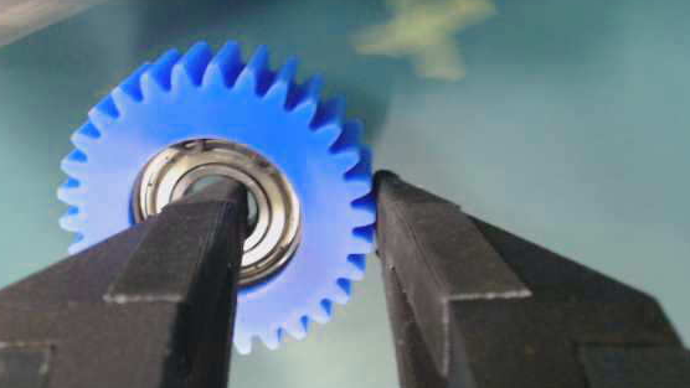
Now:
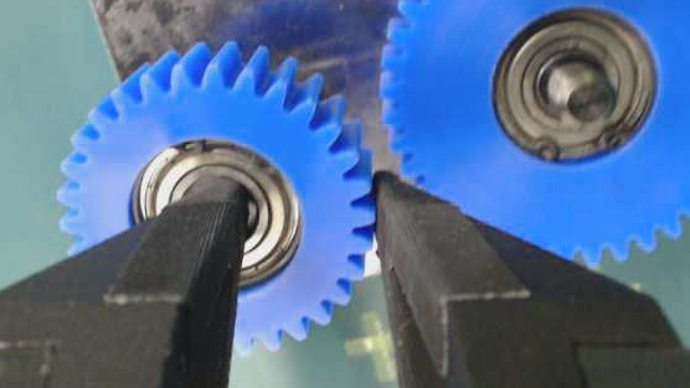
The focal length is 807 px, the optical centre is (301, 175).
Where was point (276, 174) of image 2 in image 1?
moved
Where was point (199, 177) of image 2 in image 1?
moved
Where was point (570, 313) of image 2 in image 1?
on the gripper
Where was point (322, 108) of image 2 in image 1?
moved
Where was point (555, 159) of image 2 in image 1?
out of view
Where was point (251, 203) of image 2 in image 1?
moved
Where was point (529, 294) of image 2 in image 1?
on the gripper
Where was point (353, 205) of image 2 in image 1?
moved
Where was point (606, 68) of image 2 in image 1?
out of view
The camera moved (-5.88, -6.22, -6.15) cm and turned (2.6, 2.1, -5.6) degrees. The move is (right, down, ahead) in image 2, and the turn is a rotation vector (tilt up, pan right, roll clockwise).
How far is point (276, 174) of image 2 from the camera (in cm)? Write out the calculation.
In image 1: it moved, so can't triangulate
Estimated depth ≈ 15.4 cm
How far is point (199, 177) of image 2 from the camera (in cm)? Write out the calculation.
In image 1: it moved, so can't triangulate
Estimated depth ≈ 15.4 cm
